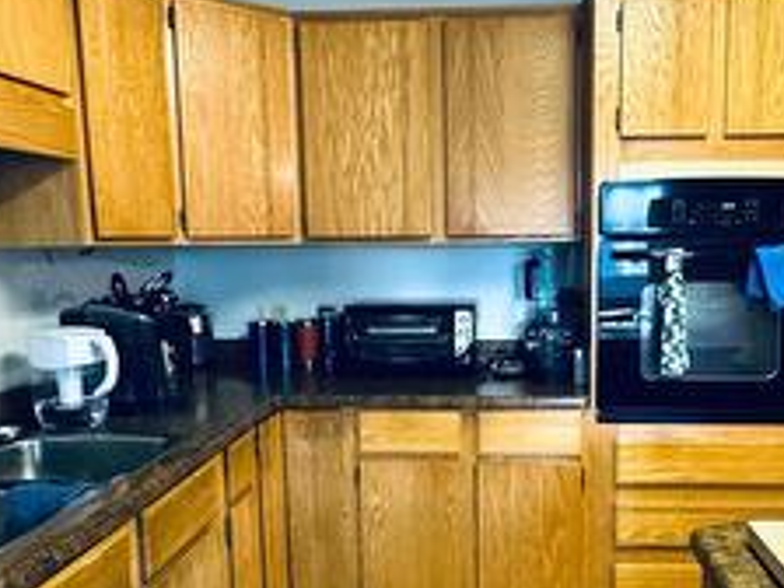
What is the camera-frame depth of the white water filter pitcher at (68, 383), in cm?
197.0
